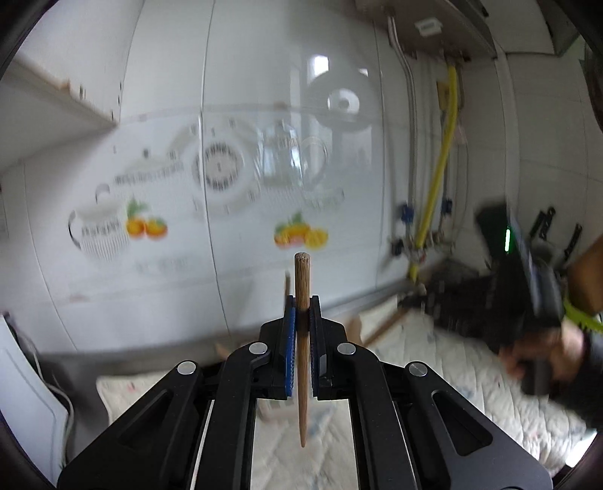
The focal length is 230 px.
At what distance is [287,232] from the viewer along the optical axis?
372mm

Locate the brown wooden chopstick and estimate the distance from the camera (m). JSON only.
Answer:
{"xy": [303, 339], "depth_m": 0.112}

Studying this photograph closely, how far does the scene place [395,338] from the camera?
0.486m

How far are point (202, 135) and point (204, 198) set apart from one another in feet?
0.291

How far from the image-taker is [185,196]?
28.6 centimetres

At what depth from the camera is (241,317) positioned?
1.239 feet

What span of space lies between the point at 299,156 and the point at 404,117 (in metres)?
0.272

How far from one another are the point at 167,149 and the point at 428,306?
36.2 centimetres

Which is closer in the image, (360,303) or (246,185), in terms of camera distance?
(246,185)

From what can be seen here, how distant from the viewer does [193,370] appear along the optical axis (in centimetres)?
6.4

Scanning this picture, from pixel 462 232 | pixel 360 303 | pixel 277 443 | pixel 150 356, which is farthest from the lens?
pixel 462 232

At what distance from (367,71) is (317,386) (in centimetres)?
48.6

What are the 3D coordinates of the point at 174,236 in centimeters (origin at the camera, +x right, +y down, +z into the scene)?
(-18.4, -1.1, 29.3)

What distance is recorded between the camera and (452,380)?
33.4 cm

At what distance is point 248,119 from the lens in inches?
11.51

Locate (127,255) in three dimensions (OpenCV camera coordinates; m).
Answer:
(-0.255, 0.017, 0.265)

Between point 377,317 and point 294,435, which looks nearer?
point 294,435

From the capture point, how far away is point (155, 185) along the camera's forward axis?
26.1 cm

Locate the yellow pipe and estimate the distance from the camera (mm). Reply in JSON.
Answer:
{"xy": [437, 181], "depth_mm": 427}
